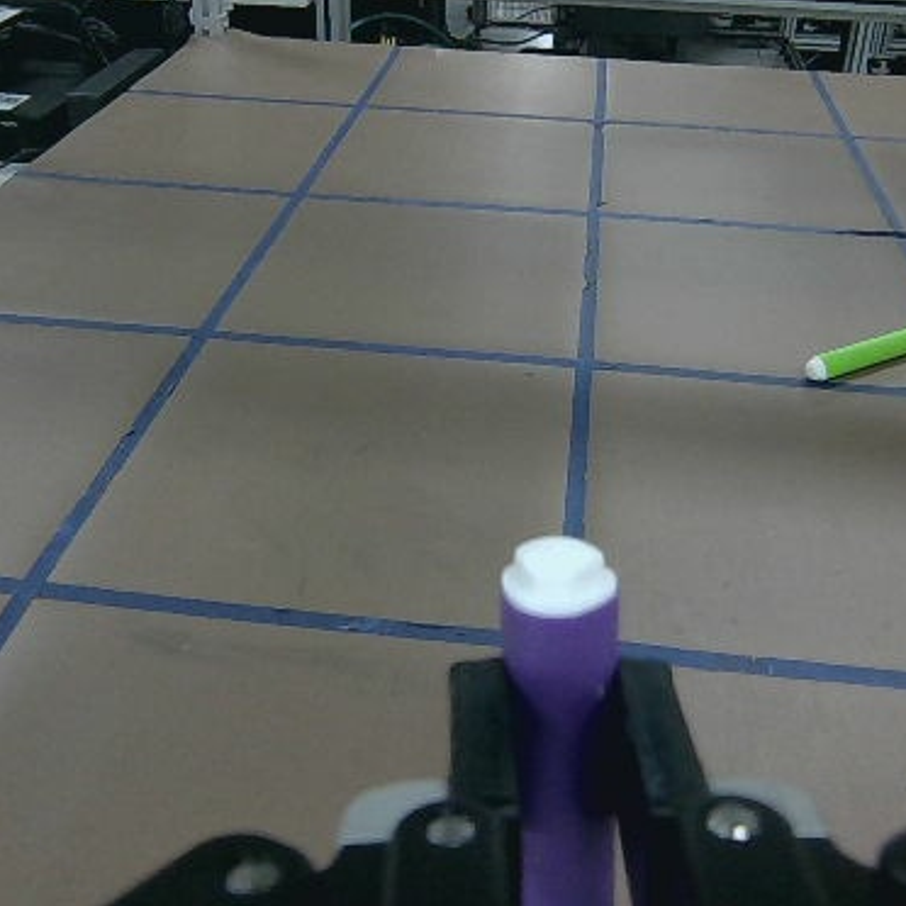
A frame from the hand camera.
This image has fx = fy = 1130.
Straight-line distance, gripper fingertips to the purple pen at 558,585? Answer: 3.2 cm
